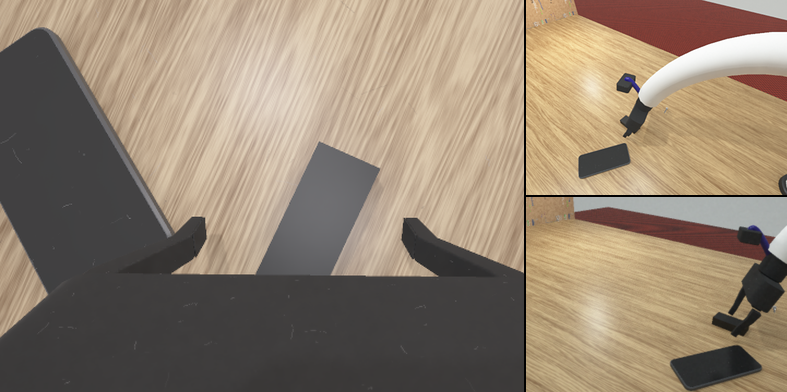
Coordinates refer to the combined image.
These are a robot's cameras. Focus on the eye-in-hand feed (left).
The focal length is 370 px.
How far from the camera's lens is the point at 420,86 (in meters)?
0.183

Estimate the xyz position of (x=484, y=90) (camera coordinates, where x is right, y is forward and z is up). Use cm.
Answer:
(11.3, 17.7, 5.4)

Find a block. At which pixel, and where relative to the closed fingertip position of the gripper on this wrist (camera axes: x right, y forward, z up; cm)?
[320, 214], offset (0.7, -0.7, 0.7)

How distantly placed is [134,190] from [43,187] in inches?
2.06

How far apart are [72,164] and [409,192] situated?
0.179 metres

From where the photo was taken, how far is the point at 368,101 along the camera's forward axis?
0.187 meters

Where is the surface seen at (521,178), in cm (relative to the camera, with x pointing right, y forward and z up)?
(12.8, 17.0, 0.9)

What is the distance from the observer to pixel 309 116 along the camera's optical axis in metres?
0.192

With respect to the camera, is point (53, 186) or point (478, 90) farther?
point (53, 186)

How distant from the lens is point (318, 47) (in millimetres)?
195

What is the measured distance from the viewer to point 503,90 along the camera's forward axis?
17.5 centimetres

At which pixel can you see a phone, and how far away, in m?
(55, 159), 0.208 m

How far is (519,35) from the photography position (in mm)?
176

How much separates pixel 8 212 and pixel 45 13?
0.390 feet

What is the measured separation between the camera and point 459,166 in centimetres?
17.6

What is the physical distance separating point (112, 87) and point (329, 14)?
12.8cm

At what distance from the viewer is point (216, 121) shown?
202mm
